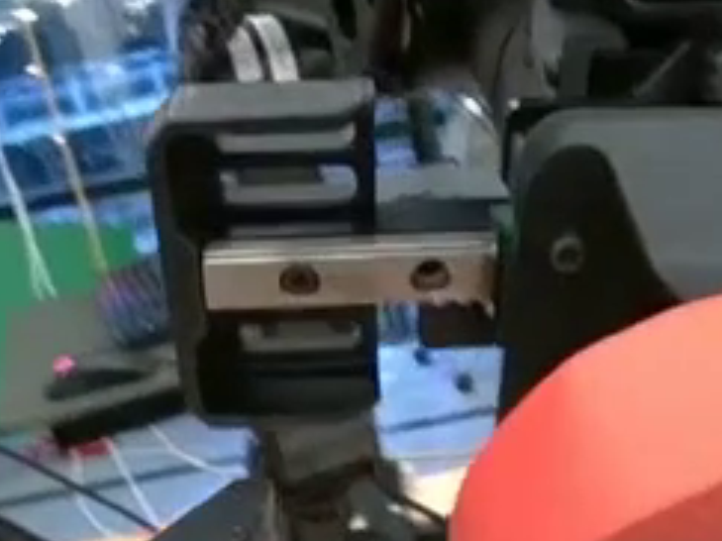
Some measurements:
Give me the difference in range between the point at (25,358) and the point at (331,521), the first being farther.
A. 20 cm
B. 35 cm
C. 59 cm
C
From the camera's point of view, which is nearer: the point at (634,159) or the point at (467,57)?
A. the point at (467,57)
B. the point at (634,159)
B
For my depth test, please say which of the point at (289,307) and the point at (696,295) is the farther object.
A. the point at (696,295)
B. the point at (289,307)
B
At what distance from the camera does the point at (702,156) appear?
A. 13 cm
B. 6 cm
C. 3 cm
A
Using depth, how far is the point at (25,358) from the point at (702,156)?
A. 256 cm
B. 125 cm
B
